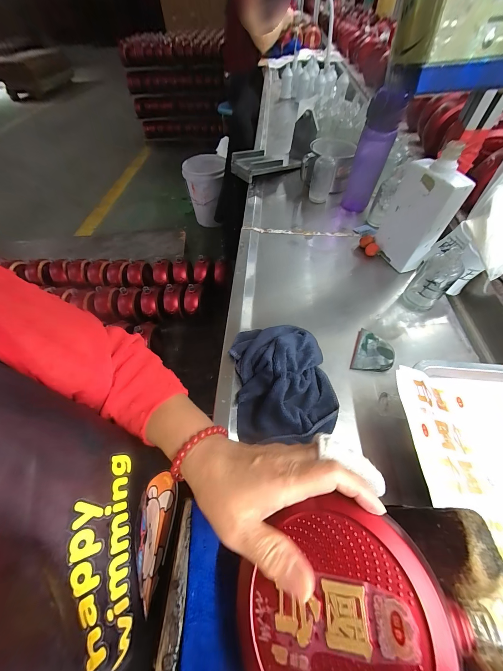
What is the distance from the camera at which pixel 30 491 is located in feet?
0.529

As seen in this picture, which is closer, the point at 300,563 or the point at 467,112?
the point at 300,563

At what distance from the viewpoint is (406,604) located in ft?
0.488

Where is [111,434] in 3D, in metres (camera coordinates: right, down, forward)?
(-0.137, 0.097, 0.240)

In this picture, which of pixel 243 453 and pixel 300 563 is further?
pixel 243 453

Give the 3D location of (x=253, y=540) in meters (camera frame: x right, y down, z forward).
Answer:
(0.001, 0.138, 0.165)

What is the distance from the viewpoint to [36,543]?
15.5cm

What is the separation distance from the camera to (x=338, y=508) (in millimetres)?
184

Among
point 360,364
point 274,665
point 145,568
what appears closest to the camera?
point 274,665

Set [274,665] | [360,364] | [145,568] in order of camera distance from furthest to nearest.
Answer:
[360,364] → [145,568] → [274,665]

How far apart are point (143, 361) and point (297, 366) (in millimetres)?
206

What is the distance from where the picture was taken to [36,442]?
0.172m

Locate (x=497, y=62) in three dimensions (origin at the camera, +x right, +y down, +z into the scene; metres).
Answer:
(0.337, -0.373, 0.336)

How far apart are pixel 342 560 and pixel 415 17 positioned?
2.001 feet

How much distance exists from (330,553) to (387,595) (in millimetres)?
36

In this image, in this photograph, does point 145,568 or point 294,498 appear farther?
point 145,568

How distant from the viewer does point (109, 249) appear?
155.7 centimetres

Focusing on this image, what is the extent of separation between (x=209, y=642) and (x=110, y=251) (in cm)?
180.4

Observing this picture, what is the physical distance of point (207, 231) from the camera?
1844mm

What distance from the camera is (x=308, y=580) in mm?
151

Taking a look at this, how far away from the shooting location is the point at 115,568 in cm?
19.1

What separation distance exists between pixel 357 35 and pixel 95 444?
290.7 cm

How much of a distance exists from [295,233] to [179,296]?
48.4 cm
